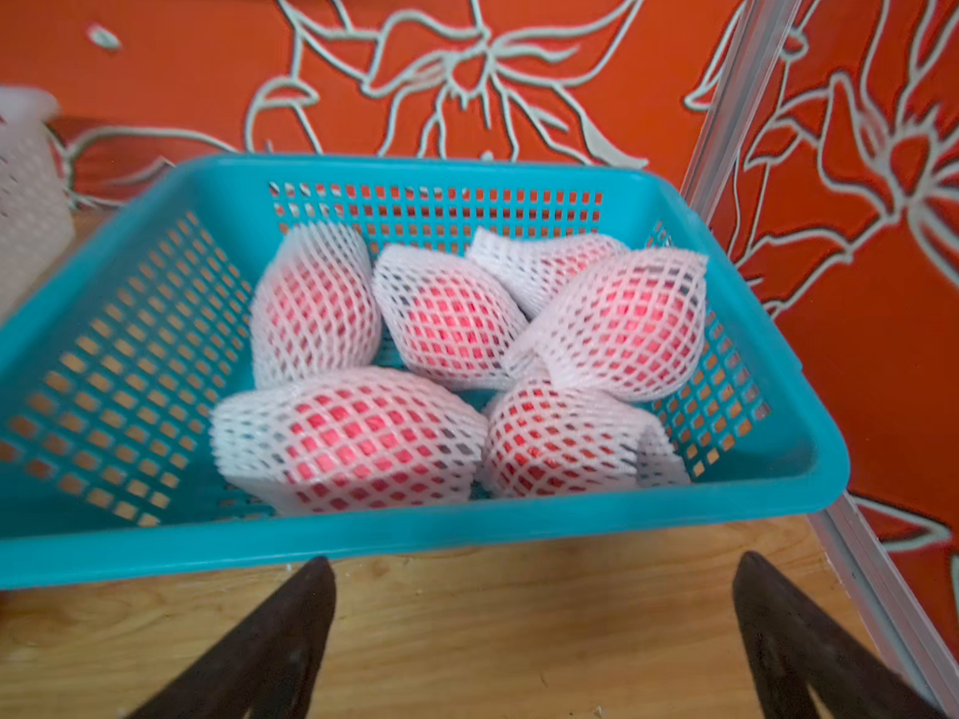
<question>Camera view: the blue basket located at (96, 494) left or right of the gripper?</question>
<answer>left</answer>
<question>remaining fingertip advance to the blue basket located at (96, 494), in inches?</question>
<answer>3.0</answer>
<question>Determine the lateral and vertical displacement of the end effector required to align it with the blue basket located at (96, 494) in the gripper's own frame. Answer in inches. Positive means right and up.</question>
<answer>-8.0, -2.2</answer>
